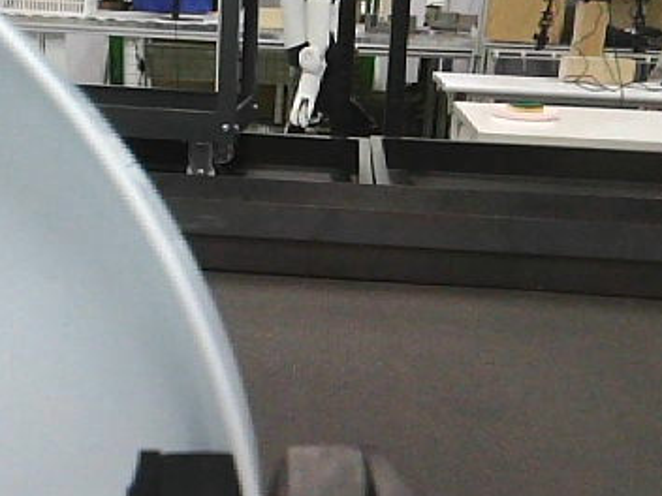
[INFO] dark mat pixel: 591,461
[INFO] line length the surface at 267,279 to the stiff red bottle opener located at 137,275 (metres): can't see any stiff red bottle opener
